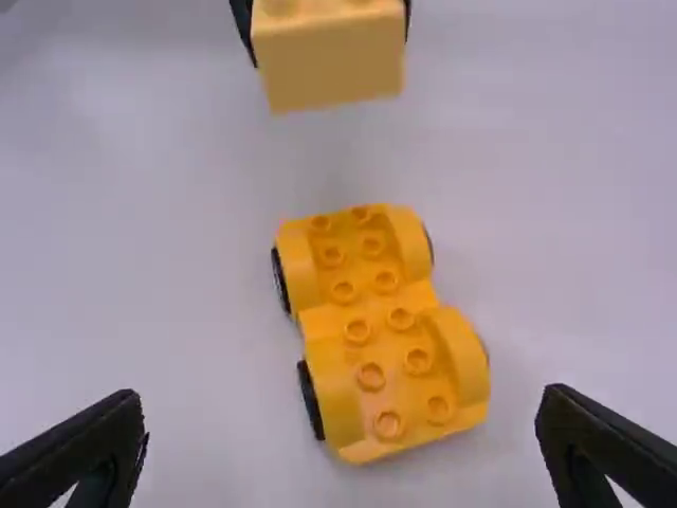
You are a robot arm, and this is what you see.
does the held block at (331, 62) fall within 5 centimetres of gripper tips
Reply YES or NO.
NO
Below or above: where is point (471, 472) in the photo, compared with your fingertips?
below
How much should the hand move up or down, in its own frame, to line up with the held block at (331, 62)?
up: 7.2 centimetres
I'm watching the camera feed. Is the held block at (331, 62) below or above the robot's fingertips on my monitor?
above
